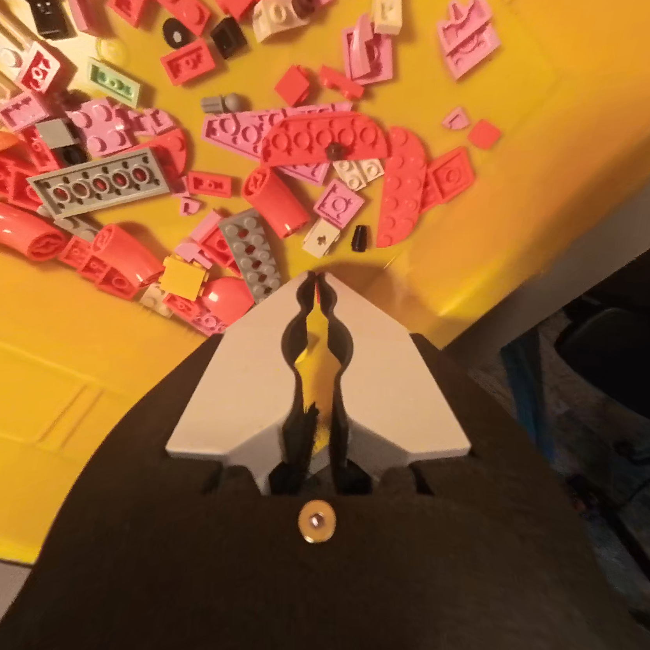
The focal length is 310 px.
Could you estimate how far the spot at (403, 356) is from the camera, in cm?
About 8.9 cm from the camera.
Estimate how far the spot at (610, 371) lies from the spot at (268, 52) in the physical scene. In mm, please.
Just about 408 mm.
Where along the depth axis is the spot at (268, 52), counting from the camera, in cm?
Close to 10.1 cm.
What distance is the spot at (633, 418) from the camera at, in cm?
129.7 cm.
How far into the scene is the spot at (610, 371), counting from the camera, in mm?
About 327 mm.
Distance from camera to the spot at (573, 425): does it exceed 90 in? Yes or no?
No.
